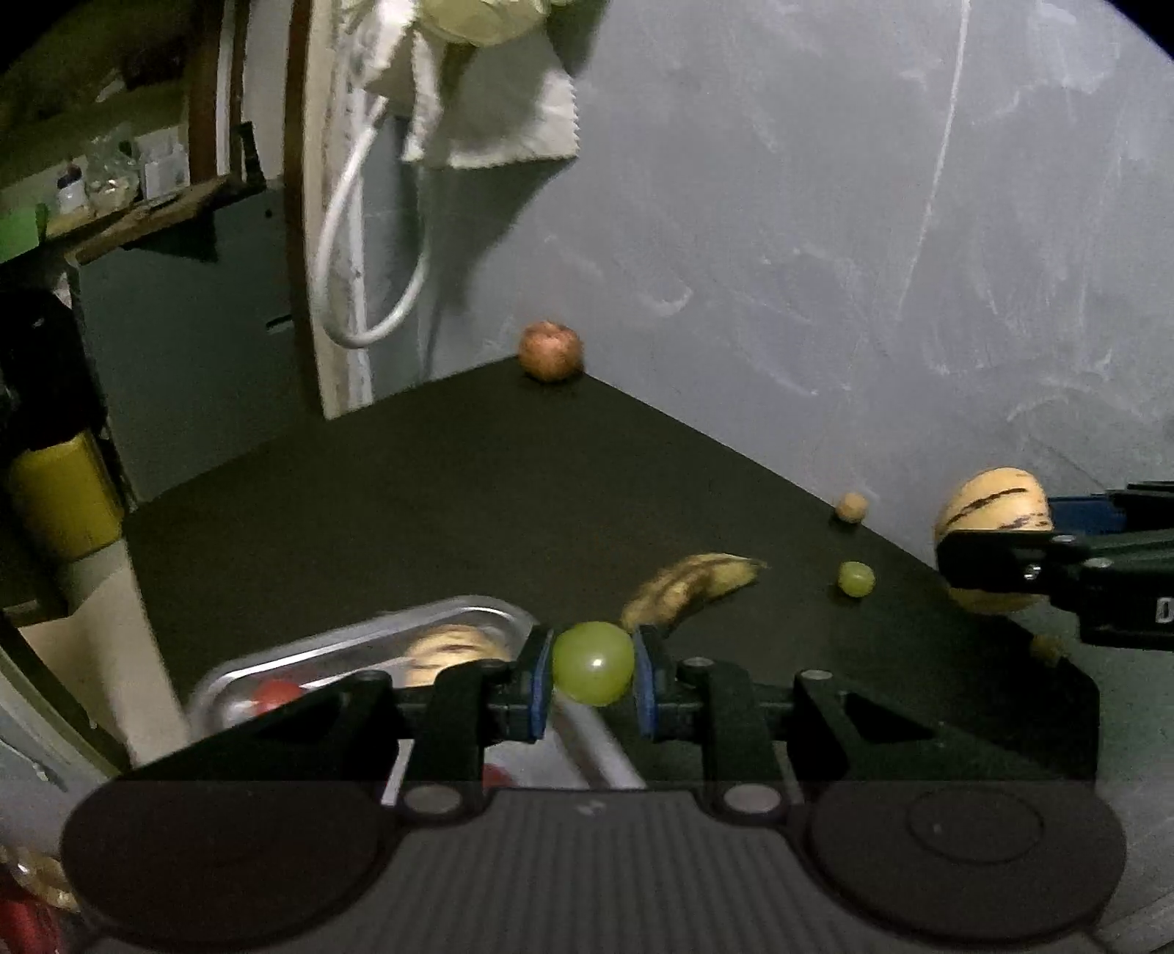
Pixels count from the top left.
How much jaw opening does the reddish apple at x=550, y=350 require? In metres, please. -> I'd say 0.067 metres.
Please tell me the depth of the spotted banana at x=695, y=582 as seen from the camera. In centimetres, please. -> Maybe 31.9 centimetres.
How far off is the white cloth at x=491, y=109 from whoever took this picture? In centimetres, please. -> 42.5 centimetres, roughly.
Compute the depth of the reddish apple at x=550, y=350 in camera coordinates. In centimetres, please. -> I'd say 51.7 centimetres.
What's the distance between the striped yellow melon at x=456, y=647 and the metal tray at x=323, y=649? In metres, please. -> Somewhere around 0.087 metres.
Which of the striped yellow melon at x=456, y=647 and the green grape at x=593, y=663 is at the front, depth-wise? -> The green grape, by the look of it.
